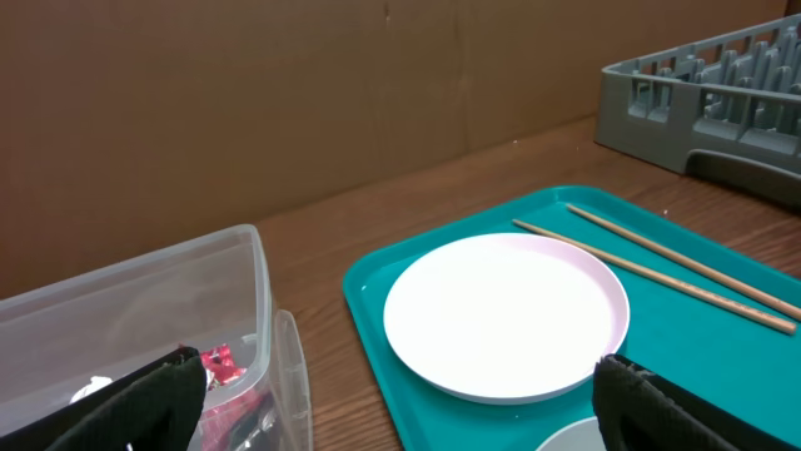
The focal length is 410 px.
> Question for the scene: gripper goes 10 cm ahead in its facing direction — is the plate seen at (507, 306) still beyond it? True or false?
True
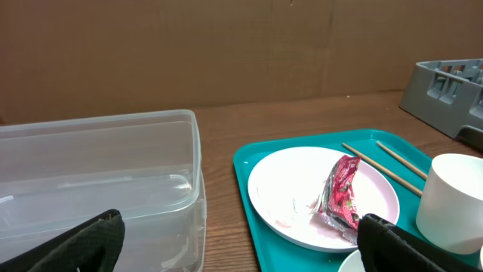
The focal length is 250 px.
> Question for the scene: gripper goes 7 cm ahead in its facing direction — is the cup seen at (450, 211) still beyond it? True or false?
True
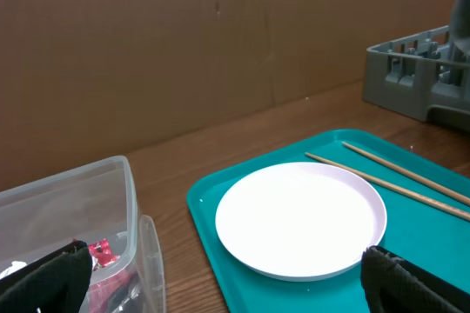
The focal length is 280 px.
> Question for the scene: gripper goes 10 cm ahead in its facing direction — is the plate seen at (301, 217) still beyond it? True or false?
True
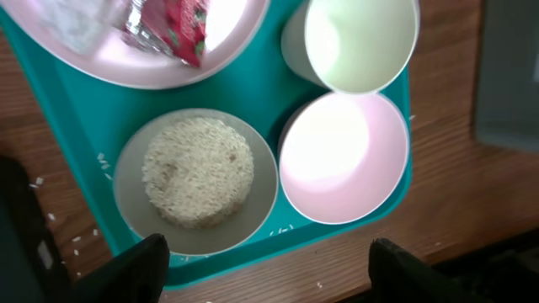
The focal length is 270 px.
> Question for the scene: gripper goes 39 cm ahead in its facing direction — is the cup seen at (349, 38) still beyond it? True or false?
False
